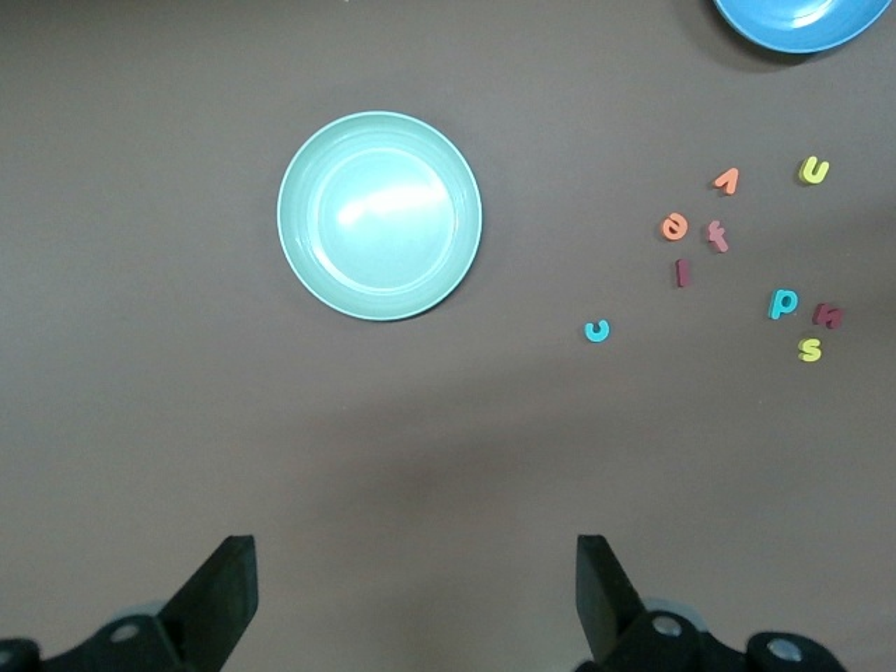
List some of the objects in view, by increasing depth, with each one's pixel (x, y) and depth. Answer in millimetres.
mint green plate: [380, 213], 542 mm
orange letter: [727, 181], 546 mm
yellow letter: [812, 171], 551 mm
orange letter: [675, 226], 551 mm
pink letter: [716, 233], 553 mm
blue letter: [783, 301], 567 mm
blue letter: [591, 333], 567 mm
yellow letter: [811, 350], 574 mm

